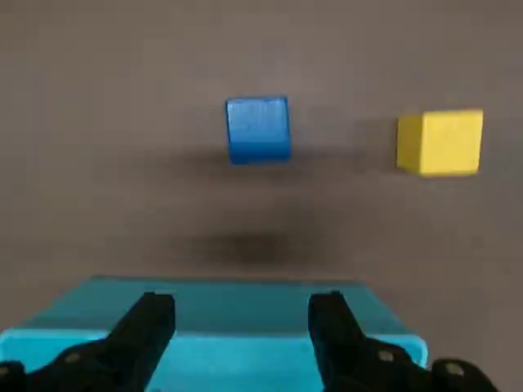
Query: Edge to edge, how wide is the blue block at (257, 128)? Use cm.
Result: ~5.1 cm
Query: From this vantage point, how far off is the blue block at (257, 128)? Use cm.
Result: ~24.9 cm
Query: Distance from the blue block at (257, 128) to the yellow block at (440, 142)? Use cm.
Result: ~14.8 cm
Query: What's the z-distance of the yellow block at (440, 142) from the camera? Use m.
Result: ~0.254 m
